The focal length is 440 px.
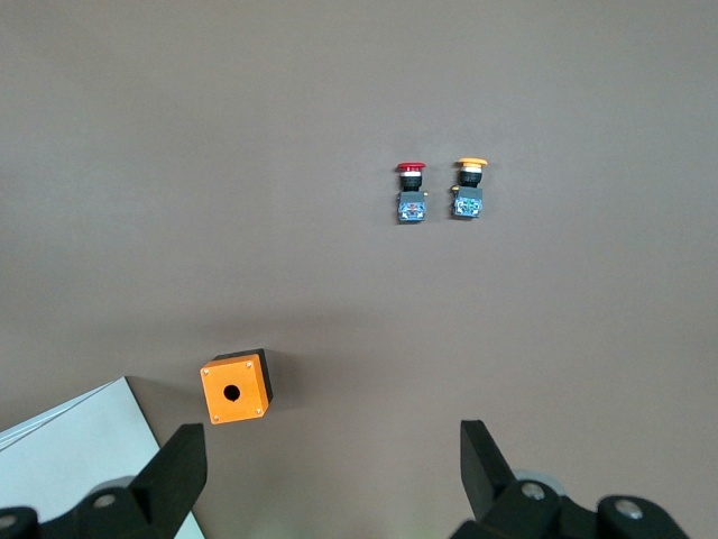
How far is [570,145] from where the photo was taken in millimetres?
595

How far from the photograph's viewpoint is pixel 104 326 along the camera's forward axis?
2.059ft

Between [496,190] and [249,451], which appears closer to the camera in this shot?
[496,190]

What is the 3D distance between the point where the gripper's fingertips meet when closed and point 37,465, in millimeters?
436

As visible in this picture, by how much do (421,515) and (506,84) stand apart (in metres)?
0.635

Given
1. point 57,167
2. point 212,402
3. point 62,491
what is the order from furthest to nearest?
point 57,167
point 212,402
point 62,491

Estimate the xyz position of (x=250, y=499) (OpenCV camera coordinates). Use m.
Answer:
(-0.167, 0.343, 0.650)

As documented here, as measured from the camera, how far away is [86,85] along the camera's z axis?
23.48 inches

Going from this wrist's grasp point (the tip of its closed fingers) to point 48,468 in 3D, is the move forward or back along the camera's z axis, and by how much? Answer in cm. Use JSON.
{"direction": "forward", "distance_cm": 27.9}

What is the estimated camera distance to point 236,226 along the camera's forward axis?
2.009 feet

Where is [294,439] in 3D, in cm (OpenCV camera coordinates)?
(-9.9, 24.9, 64.0)

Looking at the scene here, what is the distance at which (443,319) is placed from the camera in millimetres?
620

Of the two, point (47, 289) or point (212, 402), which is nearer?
point (212, 402)

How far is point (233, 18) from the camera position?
1.917 ft

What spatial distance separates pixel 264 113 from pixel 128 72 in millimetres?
196

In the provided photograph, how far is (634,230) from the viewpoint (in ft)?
1.983

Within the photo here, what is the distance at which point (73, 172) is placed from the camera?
0.608 meters

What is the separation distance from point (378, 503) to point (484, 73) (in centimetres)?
63.7

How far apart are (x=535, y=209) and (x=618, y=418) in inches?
13.04

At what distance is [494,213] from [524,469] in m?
0.381

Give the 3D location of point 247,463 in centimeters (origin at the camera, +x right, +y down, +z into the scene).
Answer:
(-17.0, 28.6, 64.5)

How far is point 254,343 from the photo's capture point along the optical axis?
62.7 centimetres

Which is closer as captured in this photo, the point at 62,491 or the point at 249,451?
the point at 62,491

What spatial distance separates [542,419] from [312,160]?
0.500m

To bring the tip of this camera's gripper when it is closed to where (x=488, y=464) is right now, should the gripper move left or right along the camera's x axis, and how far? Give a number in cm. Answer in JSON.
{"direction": "right", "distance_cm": 4.6}

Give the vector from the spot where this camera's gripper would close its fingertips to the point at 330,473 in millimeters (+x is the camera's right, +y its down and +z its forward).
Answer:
(-36, 241, 481)

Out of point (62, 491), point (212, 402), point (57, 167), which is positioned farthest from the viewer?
point (57, 167)
